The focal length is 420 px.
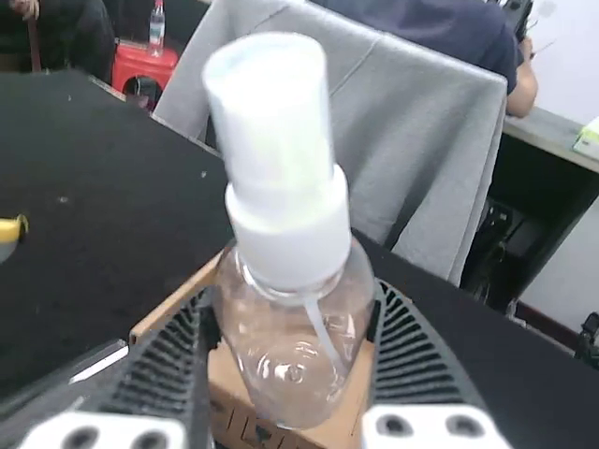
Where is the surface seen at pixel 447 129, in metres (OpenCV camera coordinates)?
(0.207, -0.125, 0.579)

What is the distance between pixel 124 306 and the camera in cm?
32.8

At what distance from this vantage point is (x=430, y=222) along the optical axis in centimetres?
61.3

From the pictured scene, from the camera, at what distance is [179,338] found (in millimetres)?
104

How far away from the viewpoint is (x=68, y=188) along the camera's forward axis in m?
0.43

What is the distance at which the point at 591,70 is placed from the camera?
124.4 cm

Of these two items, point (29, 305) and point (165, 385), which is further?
point (29, 305)

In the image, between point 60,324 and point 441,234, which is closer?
point 60,324

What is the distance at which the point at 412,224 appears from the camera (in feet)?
2.06

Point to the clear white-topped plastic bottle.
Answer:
[291,282]

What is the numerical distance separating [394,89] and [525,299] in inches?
41.30

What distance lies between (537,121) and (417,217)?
0.78 meters

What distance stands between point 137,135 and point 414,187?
39.3cm

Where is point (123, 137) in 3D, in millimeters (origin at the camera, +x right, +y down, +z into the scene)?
(-216, -107, 538)

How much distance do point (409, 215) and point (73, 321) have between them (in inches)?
19.13

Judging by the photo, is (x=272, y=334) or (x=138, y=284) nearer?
(x=272, y=334)

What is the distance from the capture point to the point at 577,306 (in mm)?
1272

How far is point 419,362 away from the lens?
9.4 centimetres
